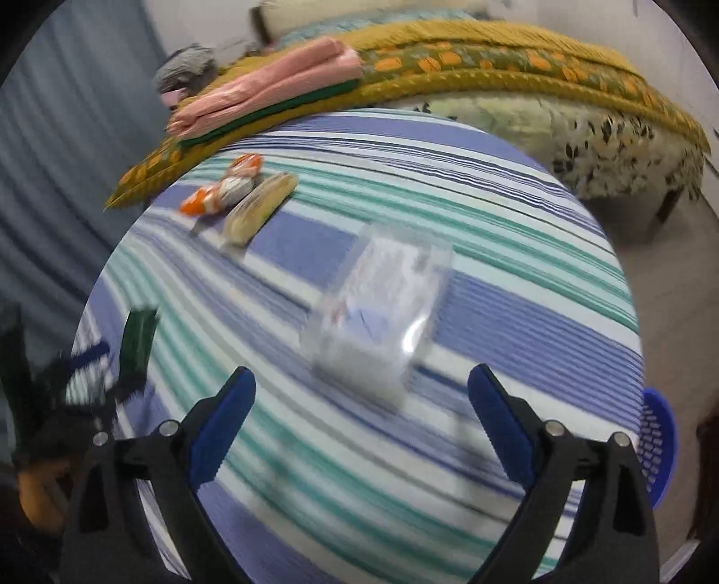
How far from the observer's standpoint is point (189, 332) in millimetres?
200

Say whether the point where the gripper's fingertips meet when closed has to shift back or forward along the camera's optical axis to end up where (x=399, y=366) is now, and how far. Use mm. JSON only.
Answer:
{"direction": "forward", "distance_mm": 24}

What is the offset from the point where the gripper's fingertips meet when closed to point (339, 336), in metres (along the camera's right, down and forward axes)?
(-0.013, -0.012, 0.041)

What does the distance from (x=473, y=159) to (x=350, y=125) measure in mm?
175

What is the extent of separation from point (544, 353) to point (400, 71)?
44.7 centimetres

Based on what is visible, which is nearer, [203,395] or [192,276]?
[203,395]

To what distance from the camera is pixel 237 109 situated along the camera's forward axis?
1.067 ft

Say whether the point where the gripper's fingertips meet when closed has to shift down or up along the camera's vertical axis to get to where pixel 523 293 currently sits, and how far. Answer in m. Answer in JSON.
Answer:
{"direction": "up", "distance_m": 0.039}

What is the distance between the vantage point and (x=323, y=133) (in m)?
0.318

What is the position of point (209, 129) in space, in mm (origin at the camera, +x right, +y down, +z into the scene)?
(-248, -278, 346)

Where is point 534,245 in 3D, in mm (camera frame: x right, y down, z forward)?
(128, -37, 170)

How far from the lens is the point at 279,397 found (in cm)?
15.8

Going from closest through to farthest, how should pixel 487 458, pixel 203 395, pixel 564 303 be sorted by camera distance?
pixel 487 458, pixel 564 303, pixel 203 395

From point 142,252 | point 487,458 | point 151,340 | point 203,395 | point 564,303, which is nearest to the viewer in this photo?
point 487,458

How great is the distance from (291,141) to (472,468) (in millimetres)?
399

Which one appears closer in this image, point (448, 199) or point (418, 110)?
point (448, 199)

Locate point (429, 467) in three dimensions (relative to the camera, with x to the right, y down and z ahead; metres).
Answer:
(0.037, 0.089, 0.121)

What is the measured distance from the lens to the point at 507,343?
0.143 meters

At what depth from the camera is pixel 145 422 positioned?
0.541 ft

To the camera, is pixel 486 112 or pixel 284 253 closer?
pixel 284 253

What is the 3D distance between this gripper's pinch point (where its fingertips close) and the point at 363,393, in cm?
2.7

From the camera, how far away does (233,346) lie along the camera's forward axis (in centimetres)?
18.4

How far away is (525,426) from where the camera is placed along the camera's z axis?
0.068m

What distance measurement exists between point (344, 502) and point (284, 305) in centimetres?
13.5

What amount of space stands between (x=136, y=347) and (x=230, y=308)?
0.108 meters

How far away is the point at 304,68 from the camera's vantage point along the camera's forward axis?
0.301 meters
